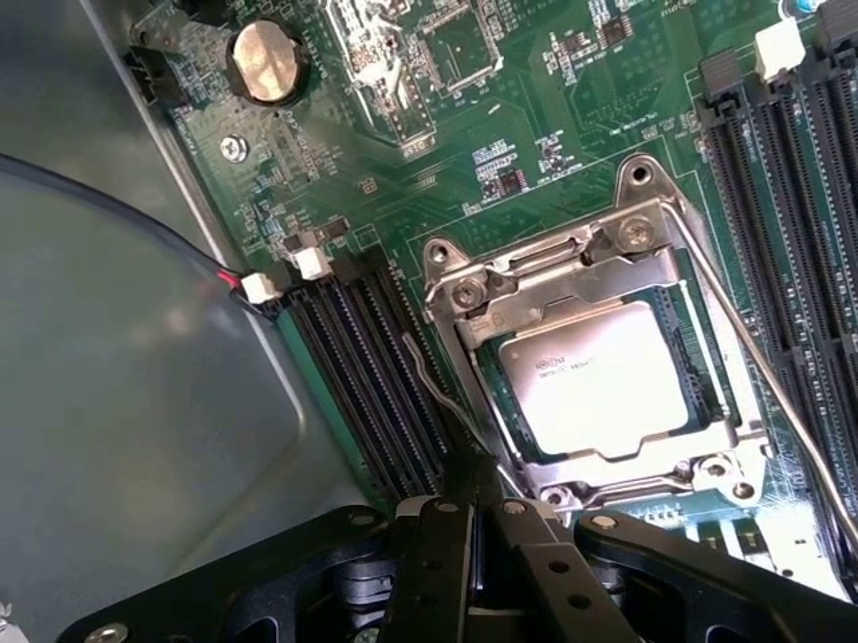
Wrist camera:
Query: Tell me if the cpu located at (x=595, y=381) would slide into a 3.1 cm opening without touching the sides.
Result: no
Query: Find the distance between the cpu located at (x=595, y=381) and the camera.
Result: ~14.4 cm
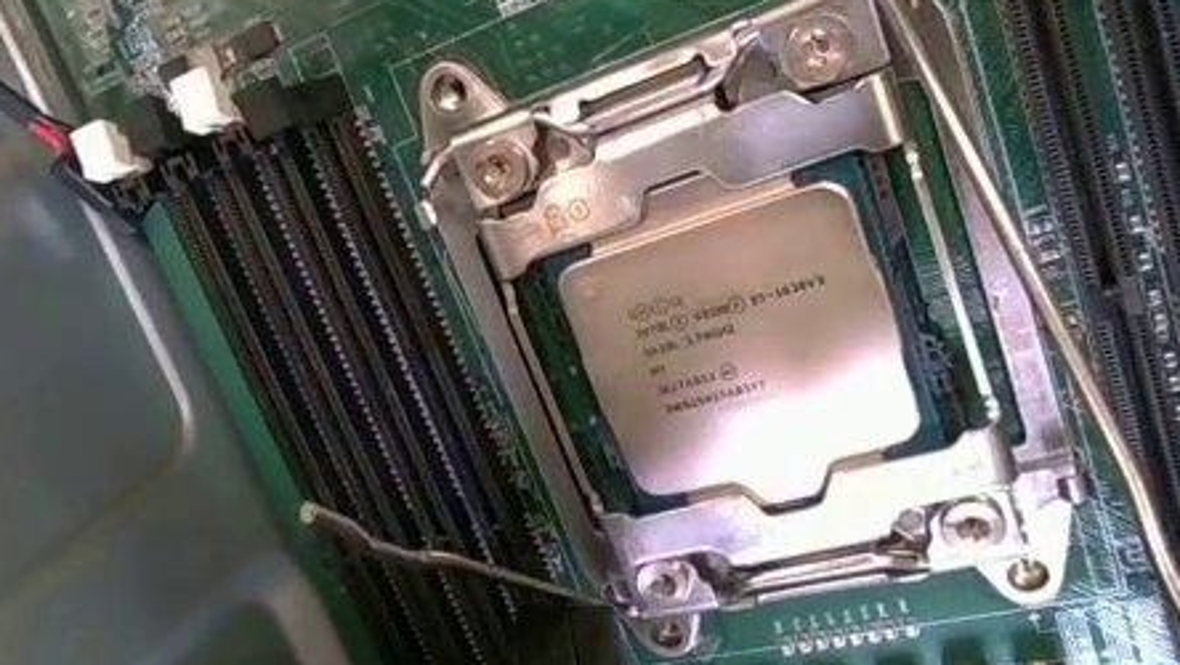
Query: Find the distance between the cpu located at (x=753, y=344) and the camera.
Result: ~14.7 cm
